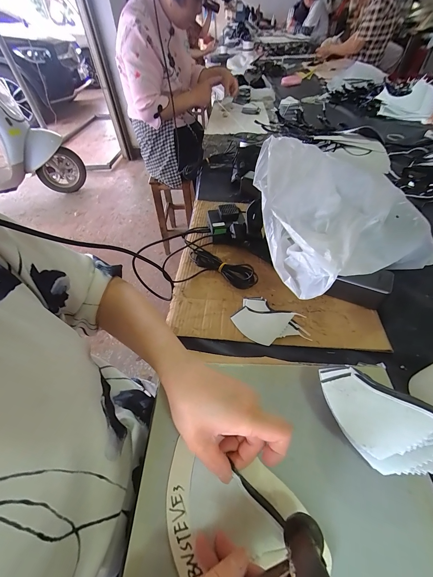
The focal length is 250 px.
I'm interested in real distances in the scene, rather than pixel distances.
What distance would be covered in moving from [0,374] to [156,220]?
1.867 m

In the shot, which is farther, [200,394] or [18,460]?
[200,394]

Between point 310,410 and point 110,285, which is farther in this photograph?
point 110,285

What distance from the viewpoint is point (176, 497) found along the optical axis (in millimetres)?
238

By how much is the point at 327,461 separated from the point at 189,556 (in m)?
0.155

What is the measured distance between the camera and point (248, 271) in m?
0.478

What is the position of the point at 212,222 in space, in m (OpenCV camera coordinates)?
(-0.008, -0.141, 0.533)

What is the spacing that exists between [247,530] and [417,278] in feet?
1.658

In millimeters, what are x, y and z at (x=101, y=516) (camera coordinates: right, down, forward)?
(-111, 221, 239)

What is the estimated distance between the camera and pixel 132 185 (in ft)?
7.396

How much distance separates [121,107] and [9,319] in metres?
2.791

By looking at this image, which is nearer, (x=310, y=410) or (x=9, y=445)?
(x=9, y=445)

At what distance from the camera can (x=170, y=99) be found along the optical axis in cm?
101.4

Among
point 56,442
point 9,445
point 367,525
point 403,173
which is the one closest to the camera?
point 9,445

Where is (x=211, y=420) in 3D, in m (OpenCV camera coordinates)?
(-0.005, 0.118, 0.221)

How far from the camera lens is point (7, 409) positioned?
0.547ft

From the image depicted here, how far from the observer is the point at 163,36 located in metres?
1.016

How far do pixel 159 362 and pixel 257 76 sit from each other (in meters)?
2.352

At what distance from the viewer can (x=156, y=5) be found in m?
0.955

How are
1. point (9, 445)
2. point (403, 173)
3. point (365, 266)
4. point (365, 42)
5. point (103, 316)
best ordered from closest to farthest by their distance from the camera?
point (9, 445), point (103, 316), point (365, 266), point (403, 173), point (365, 42)

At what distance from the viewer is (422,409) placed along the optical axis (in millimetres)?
236

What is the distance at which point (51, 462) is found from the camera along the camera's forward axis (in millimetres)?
185

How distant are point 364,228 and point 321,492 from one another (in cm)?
38.4
